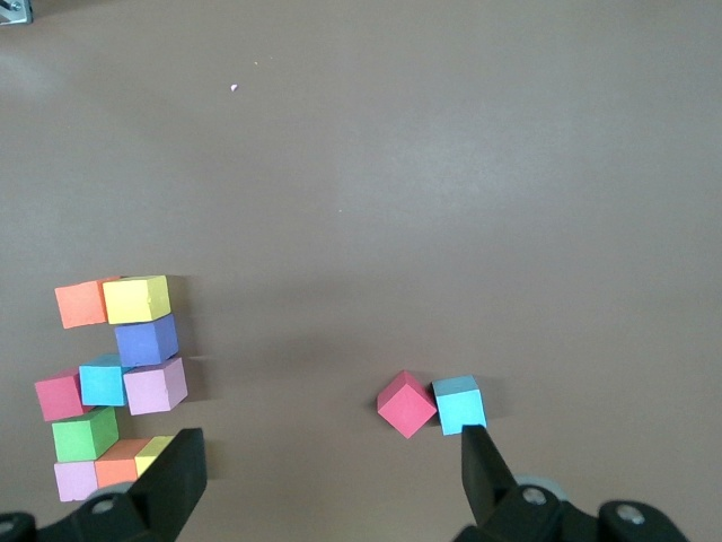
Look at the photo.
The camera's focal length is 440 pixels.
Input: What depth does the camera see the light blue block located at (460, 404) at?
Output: Roughly 60.5 cm.
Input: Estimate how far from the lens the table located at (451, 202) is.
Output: 62.6 cm or so.
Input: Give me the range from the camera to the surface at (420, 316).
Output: Roughly 64.7 cm.
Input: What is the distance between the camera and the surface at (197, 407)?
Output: Its depth is about 67.7 cm.
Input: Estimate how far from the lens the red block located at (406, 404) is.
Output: Depth: 60.4 cm.
